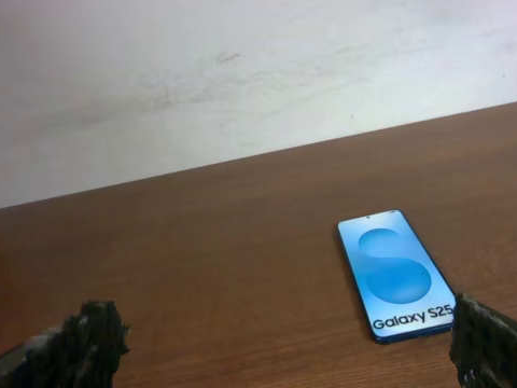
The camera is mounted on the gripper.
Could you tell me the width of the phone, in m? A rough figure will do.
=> 0.07 m.
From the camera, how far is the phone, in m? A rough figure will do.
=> 0.30 m.
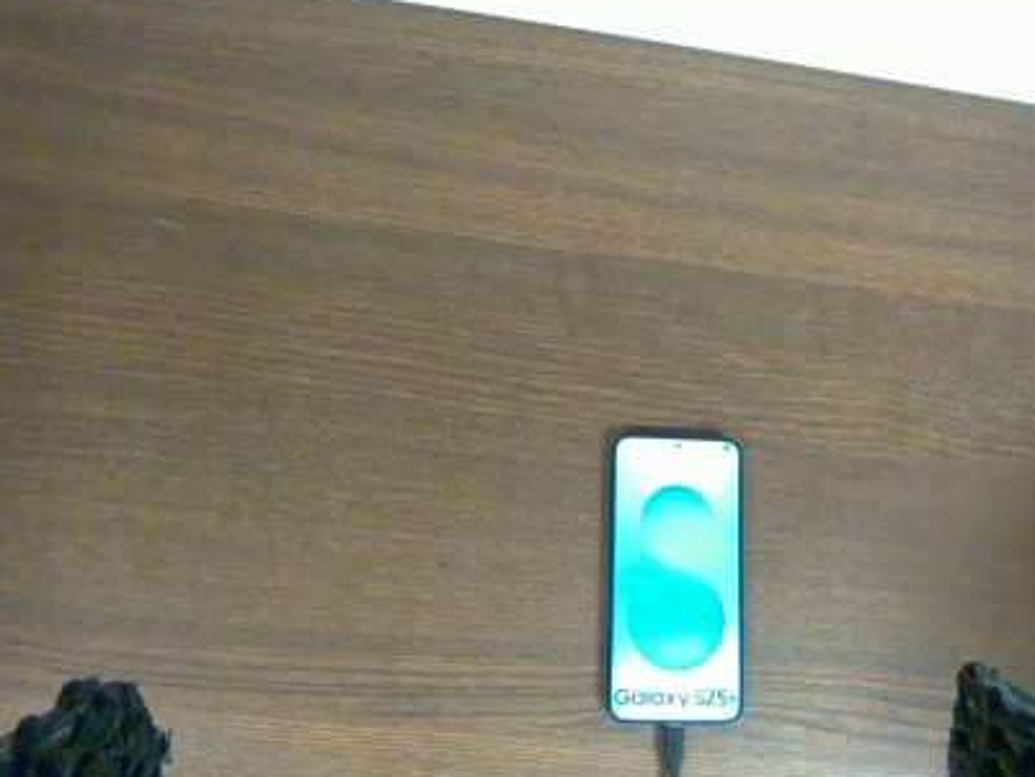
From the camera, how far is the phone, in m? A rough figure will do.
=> 0.48 m.
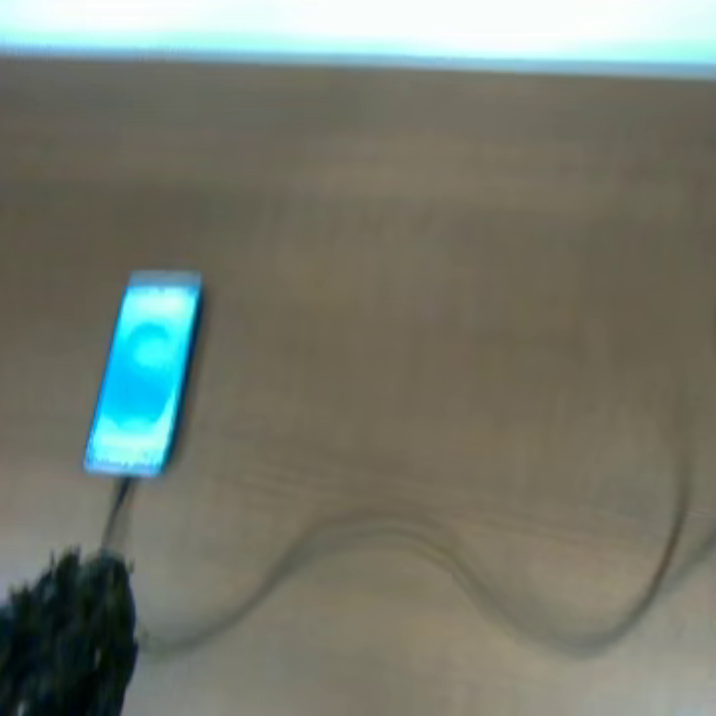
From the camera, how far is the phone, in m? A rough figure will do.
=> 0.56 m.
